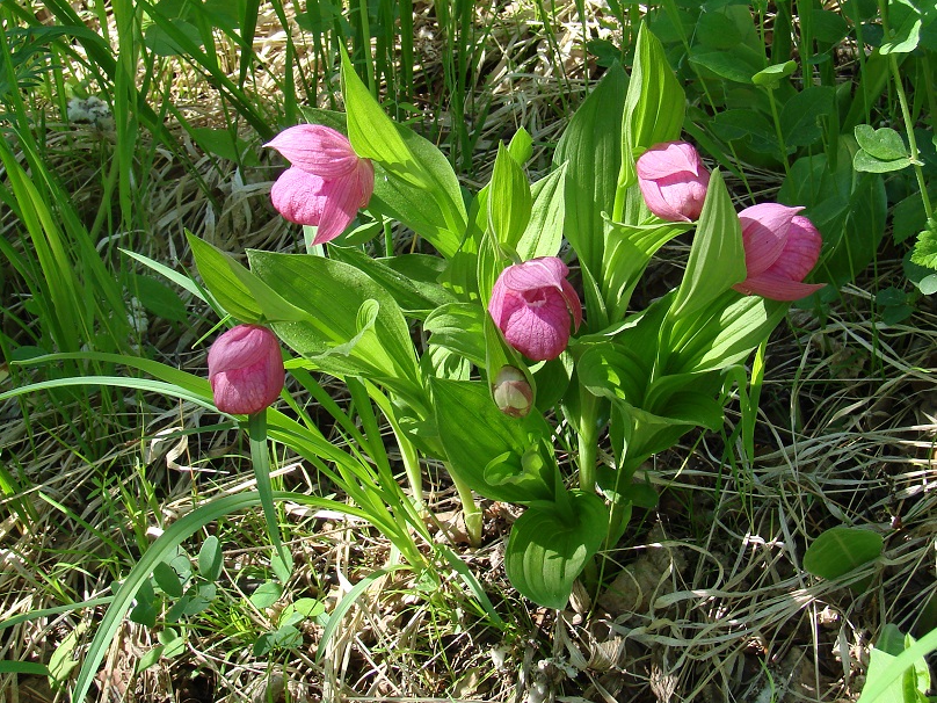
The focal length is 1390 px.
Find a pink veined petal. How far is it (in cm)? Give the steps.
Position in the image: (317, 150)
Endpoints: (274, 137), (356, 162)
Apparent size = sqrt((356 - 274)^2 + (162 - 137)^2) = 86 px
Actual size ≈ 4.9 cm
Distance from the camera = focal length * actual size / apparent size = 1390 * 4.9 / 86 = 79.2 cm
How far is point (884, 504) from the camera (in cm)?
90.5
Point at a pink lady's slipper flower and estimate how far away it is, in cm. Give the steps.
Position in the image: (320, 180)
Endpoints: (300, 125), (340, 233)
Apparent size = sqrt((340 - 300)^2 + (233 - 125)^2) = 115 px
Actual size ≈ 6.6 cm
Distance from the camera = focal length * actual size / apparent size = 1390 * 6.6 / 115 = 79.8 cm
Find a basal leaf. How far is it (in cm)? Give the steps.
Position in the image: (593, 167)
Endpoints: (581, 262), (609, 70)
Apparent size = sqrt((609 - 581)^2 + (262 - 70)^2) = 194 px
Actual size ≈ 11.9 cm
Distance from the camera = focal length * actual size / apparent size = 1390 * 11.9 / 194 = 85.3 cm
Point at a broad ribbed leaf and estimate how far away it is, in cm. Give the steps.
Position in the image: (554, 548)
Endpoints: (520, 592), (595, 494)
Apparent size = sqrt((595 - 520)^2 + (592 - 494)^2) = 123 px
Actual size ≈ 7.3 cm
Distance from the camera = focal length * actual size / apparent size = 1390 * 7.3 / 123 = 82.5 cm
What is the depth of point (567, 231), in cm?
84.0
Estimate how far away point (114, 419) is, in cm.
105.3
